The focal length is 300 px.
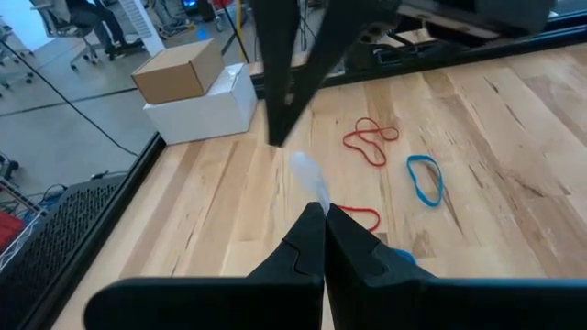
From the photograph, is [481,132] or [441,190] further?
[481,132]

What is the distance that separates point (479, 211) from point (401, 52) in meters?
0.34

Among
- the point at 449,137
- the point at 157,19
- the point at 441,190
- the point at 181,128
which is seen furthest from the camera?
the point at 157,19

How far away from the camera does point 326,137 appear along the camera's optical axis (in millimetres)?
440

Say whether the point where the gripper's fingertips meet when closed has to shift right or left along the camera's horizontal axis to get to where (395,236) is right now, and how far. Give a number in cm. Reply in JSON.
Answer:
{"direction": "right", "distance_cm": 9.0}

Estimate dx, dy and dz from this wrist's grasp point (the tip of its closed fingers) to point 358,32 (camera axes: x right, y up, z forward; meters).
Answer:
(0.016, 0.076, 0.014)

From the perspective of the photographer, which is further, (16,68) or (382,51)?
(16,68)

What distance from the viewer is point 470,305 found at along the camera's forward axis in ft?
0.12

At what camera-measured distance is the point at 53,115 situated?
10.270 ft

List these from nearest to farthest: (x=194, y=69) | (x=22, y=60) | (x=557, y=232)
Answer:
1. (x=557, y=232)
2. (x=194, y=69)
3. (x=22, y=60)

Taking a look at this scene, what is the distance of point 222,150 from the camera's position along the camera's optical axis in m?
0.48

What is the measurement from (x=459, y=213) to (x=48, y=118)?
3.98 m

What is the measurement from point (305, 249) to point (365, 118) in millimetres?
406

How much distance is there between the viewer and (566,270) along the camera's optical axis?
239 mm

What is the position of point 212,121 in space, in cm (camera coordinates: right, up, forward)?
(-13.8, 7.7, 49.1)

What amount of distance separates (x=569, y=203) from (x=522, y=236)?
2.42 inches

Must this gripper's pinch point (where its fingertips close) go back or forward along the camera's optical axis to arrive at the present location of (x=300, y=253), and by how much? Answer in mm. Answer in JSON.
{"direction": "back", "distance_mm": 42}

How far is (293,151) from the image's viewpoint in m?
0.44

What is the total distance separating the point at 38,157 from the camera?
248.6 centimetres

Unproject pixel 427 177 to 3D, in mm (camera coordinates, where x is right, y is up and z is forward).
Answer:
(152, -11, 343)

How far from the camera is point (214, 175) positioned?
1.447 feet

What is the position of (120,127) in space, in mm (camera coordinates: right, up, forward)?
(-1469, 335, 2474)

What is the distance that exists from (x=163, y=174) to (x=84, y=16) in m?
3.96

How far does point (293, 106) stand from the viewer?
143mm

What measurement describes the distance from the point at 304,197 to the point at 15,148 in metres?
3.51

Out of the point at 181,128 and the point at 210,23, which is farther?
the point at 210,23

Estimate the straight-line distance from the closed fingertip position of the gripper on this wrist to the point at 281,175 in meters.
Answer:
0.30
